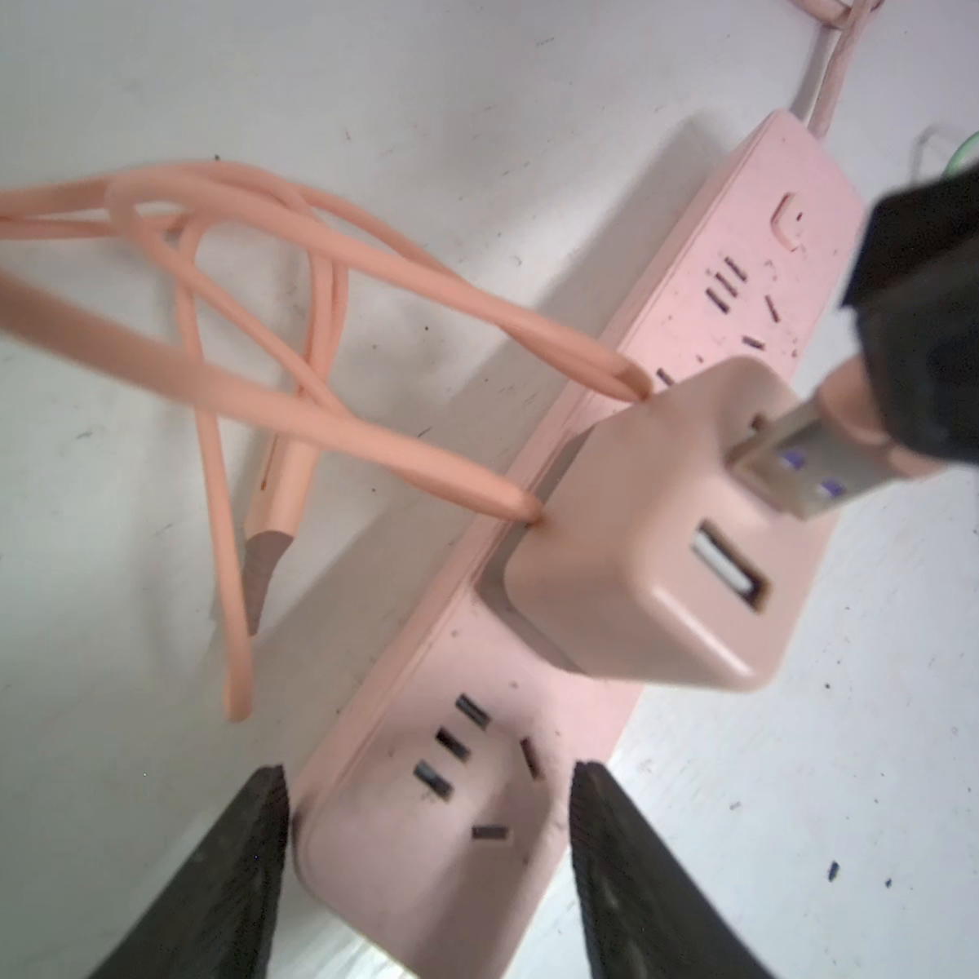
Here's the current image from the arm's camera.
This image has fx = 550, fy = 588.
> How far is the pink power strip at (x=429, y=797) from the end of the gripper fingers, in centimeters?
Looks like 0.1 cm.
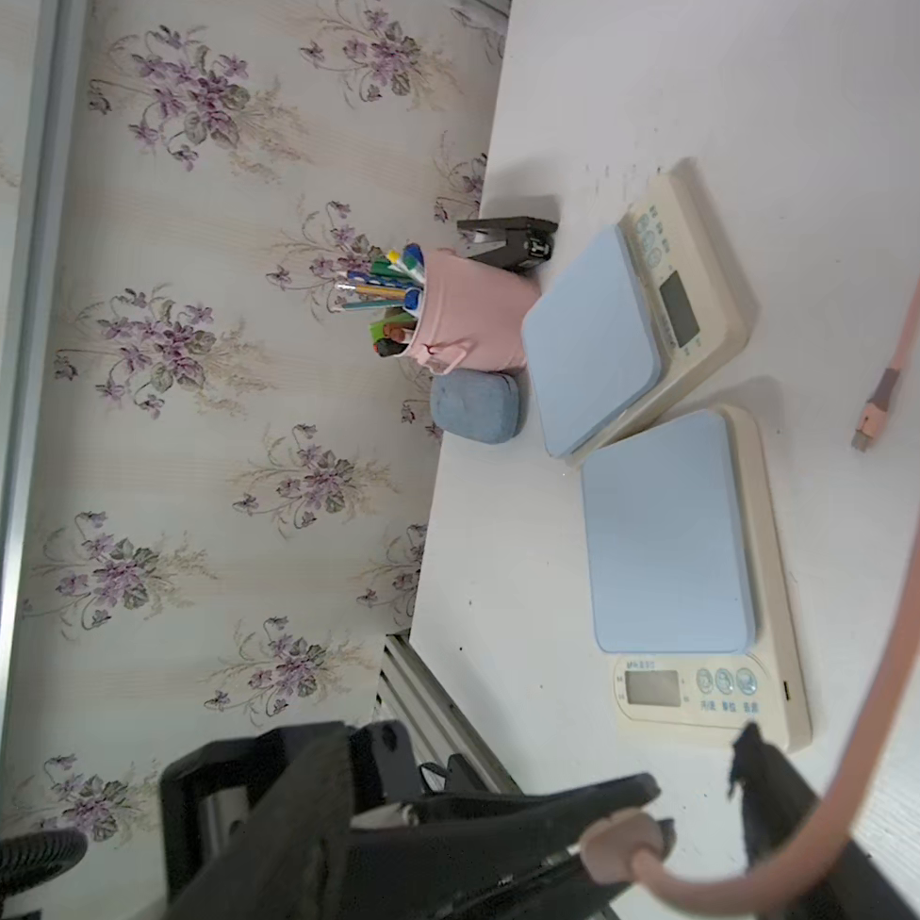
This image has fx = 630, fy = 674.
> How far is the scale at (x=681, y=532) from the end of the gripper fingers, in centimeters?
Looks like 28.4 cm.
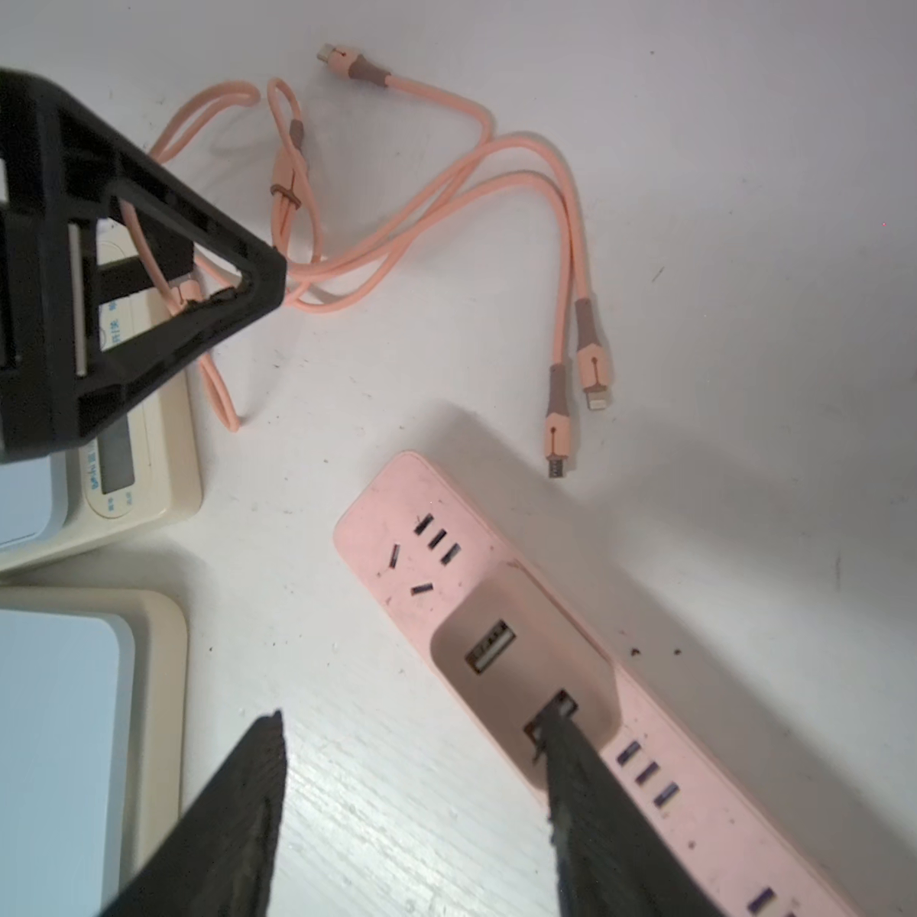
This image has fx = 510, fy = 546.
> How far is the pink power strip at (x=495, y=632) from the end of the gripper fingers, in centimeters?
Looks like 6.9 cm.
